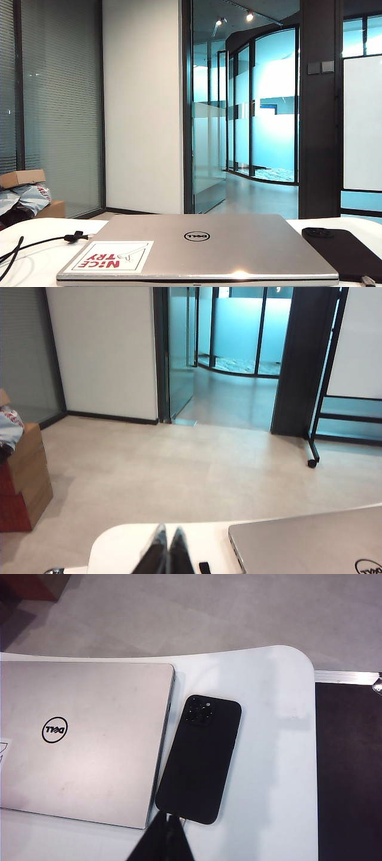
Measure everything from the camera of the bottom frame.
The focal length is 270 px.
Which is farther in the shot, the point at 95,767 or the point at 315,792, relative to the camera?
the point at 95,767

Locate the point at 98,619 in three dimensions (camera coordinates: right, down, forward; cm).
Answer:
(-51.2, -52.1, 145.9)

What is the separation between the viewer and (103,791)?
350 millimetres

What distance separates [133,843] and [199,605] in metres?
1.26

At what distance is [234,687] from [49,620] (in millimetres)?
1510

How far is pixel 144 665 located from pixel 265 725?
0.650 feet

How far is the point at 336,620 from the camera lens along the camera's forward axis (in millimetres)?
1194

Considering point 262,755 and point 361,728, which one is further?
point 361,728

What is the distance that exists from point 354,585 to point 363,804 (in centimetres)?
117.9

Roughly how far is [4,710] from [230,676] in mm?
357

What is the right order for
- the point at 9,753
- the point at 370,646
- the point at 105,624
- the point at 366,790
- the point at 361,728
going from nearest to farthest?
the point at 9,753 → the point at 366,790 → the point at 361,728 → the point at 370,646 → the point at 105,624

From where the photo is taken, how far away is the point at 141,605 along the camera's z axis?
4.721 feet

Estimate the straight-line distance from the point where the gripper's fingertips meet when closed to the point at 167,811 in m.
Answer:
0.25

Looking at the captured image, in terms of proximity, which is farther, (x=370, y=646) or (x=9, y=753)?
(x=370, y=646)

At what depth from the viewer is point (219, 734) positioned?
0.36 metres

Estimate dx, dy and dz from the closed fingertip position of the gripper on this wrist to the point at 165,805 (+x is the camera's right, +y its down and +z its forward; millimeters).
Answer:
(-27, 71, 236)

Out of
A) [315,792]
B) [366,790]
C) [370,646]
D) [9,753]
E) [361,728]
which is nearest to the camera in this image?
[315,792]

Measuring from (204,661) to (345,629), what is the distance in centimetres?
102.0

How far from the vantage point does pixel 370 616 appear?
1170 millimetres

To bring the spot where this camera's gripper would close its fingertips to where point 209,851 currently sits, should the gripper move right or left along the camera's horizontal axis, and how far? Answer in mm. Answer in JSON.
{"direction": "right", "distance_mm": 27}

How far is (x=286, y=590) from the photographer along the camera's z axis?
130.4cm

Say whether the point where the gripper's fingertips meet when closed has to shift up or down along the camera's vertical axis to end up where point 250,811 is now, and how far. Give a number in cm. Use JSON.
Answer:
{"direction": "down", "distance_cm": 7.7}

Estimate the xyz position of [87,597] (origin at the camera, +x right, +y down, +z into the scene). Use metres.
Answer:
(-0.600, -0.670, 1.538)

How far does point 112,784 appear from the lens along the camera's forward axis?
0.35 m

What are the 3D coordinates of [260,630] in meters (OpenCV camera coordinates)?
(0.301, -0.390, 1.243)

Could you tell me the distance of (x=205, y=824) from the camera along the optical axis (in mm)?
322

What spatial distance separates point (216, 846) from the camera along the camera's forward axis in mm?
319
